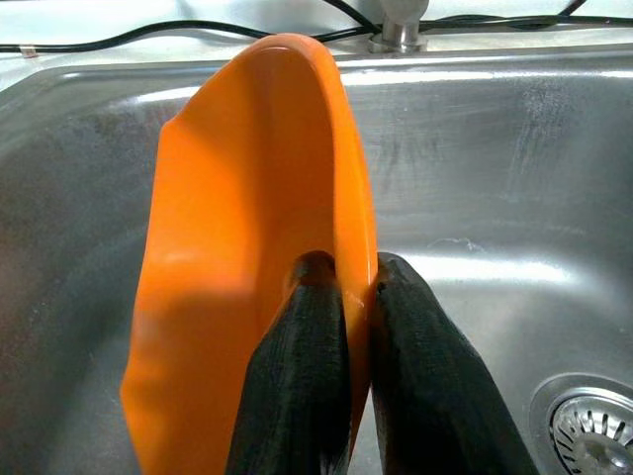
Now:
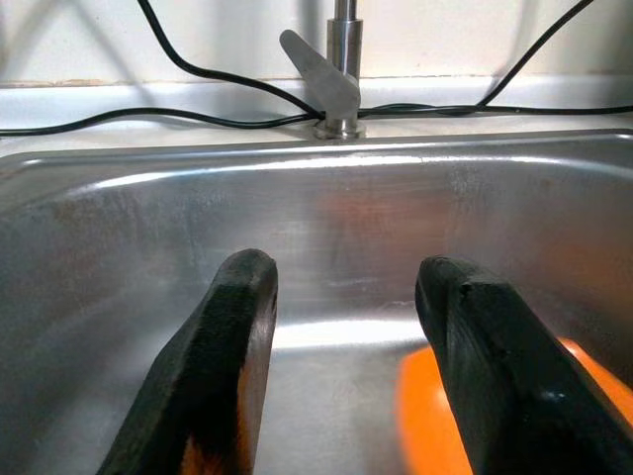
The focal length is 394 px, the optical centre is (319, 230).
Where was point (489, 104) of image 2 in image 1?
[573, 14]
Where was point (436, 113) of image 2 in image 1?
[508, 26]
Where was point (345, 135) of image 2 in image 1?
[404, 48]
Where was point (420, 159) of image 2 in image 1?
[492, 75]
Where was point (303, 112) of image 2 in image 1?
[357, 24]
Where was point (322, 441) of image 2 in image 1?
hidden
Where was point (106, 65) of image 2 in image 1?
out of view
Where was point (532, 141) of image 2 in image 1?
[629, 53]
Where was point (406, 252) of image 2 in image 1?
[465, 184]
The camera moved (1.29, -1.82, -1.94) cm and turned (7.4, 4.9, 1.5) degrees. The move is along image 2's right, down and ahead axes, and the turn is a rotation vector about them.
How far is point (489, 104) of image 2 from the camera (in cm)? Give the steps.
Same point in image 1: (573, 14)
Lens distortion: small
Corrected for the turn = (573, 14) rotated by (-7.4, -4.9, -1.5) degrees = (510, 79)
Parallax in y = 79 - 104 = -25 px
Pixels from centre = 79 - 230 = -151 px
Depth = (focal length · move down - pixels from centre · move ahead) / parallax = (394 · (-1.82) - (-151) · (-1.94)) / (-25) = (-717.08 - 292.94) / (-25) = -1010.02 / (-25) = 40.4 cm
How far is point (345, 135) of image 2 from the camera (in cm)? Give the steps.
Same point in image 1: (404, 48)
Lens distortion: small
Corrected for the turn = (404, 48) rotated by (-7.4, -4.9, -1.5) degrees = (362, 107)
Parallax in y = 107 - 135 = -28 px
Pixels from centre = 107 - 230 = -123 px
Depth = (focal length · move down - pixels from centre · move ahead) / parallax = (394 · (-1.82) - (-123) · (-1.94)) / (-28) = (-717.08 - 238.62) / (-28) = -955.7 / (-28) = 34.1 cm
